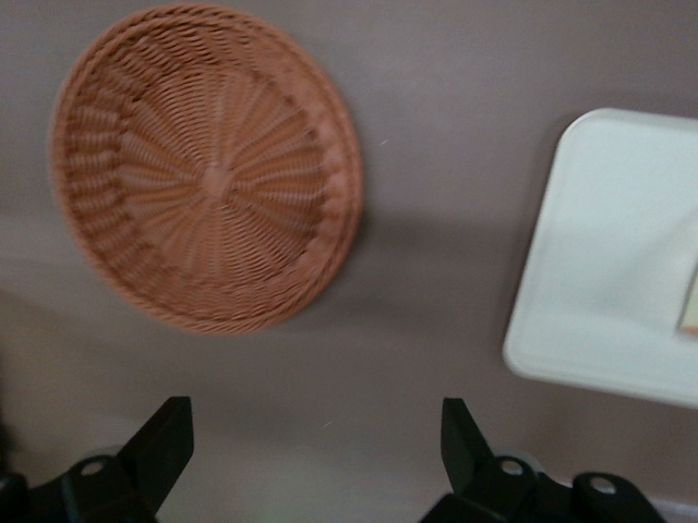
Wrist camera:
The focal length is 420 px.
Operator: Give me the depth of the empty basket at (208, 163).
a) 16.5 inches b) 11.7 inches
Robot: a) 16.5 inches
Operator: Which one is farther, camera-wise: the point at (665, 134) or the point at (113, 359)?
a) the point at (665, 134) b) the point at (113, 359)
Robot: b) the point at (113, 359)
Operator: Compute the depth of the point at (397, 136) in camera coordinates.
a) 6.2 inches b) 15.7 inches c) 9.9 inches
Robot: b) 15.7 inches
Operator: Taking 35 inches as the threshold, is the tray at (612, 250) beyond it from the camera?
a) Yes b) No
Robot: b) No
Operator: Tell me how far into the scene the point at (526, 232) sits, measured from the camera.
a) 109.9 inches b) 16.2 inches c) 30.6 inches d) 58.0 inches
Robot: b) 16.2 inches
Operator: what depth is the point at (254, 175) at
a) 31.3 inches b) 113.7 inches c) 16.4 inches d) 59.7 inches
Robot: c) 16.4 inches
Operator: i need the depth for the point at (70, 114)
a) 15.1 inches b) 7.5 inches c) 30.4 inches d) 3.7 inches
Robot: a) 15.1 inches
